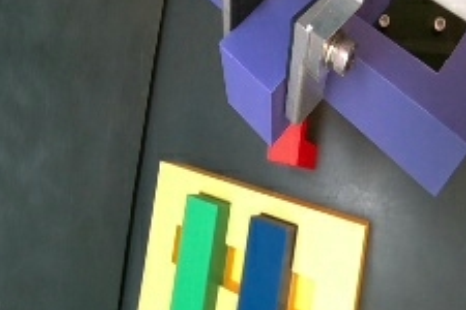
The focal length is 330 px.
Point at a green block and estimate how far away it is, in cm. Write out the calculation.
Position in the image: (201, 244)
Edges: (172, 296), (215, 302)
Apparent size = sqrt((215 - 172)**2 + (302 - 296)**2) = 43 px
Real size ~ 4.3 cm
Depth = focal length * real size / apparent size = 330 * 4.3 / 43 = 33.0 cm
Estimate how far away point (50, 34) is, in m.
0.40
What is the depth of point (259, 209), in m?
0.33
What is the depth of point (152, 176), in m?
0.45
